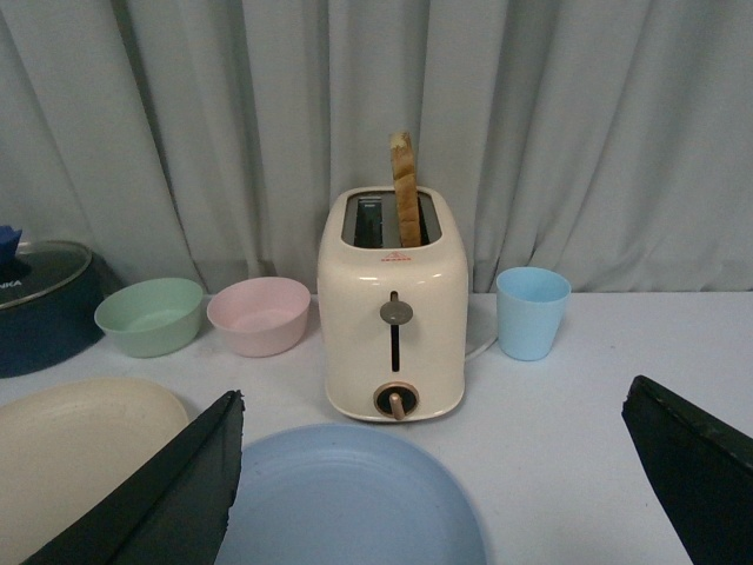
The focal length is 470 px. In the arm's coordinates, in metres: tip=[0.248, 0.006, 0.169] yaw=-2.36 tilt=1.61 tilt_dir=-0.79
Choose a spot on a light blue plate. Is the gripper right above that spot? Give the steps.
Light blue plate: at (346, 502)
Spot straight below the gripper: below the image
Error right in the image: about -0.039 m
Error up in the image: about 0.162 m
Image right, in the arm's axes = (cos(yaw), sin(yaw)) = (cos(-2.36), sin(-2.36)) = (-0.710, -0.704)
Image up, in the arm's axes = (-sin(yaw), cos(yaw)) = (0.704, -0.710)
Move = error right * image right + error up * image up = -0.039 * (-0.710, -0.704) + 0.162 * (0.704, -0.710) = (0.142, -0.088) m
Target = tip + move = (0.248, 0.006) + (0.142, -0.088) = (0.390, -0.082) m
Distance to move = sqrt(0.142^2 + (-0.088)^2) = 0.167 m
Lined up (within 0.02 m)? 0.167 >= 0.02, so no
